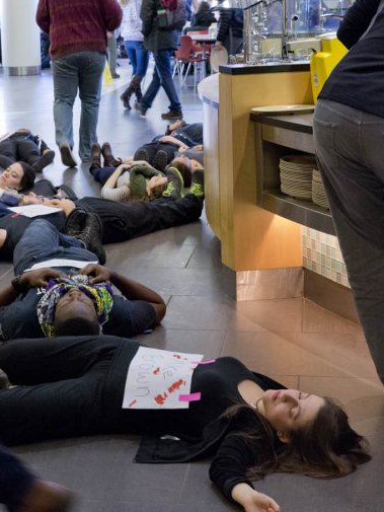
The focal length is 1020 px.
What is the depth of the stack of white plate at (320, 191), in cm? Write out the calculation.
Endpoints: (314, 169), (325, 209)
Real span: about 17.4 cm
Span in the image = sqrt((325 - 314)^2 + (209 - 169)^2) = 41 px
Depth = focal length * real span / span in the image = 1020 * 17.4 / 41 = 432.9 cm
